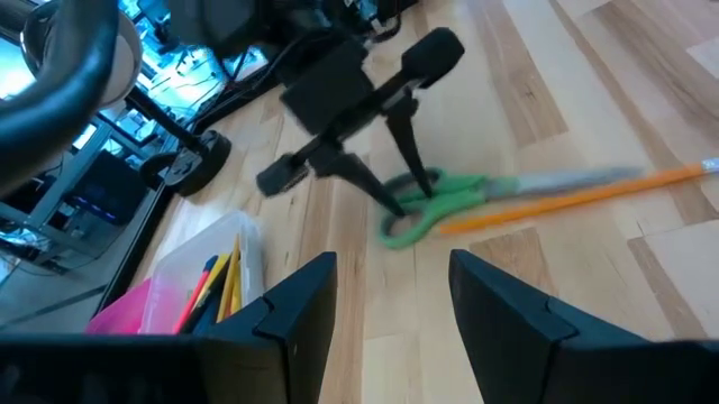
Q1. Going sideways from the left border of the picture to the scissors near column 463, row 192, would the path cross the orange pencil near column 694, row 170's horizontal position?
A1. No.

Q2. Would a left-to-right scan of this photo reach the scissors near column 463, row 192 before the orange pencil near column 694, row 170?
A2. Yes.

